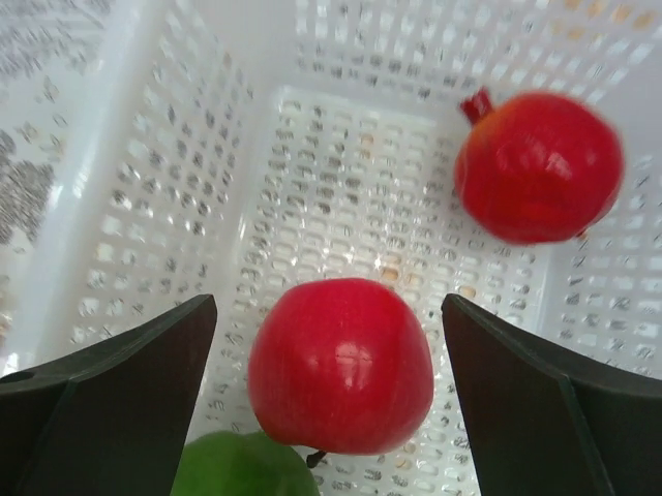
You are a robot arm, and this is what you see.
Of the point at (211, 71) and the point at (425, 244), which one is farther from the camera?
point at (425, 244)

Of the point at (569, 56) and the point at (511, 268), which one is farther from the camera?
point at (511, 268)

Of the point at (344, 368) and the point at (523, 297), which one is farther from the camera?
point at (523, 297)

What's the camera's distance to the point at (314, 380), in metres? A rough figure will do.
0.15

need distance the point at (425, 244) to the point at (523, 297)
Answer in metres. A rough figure will do.
0.07

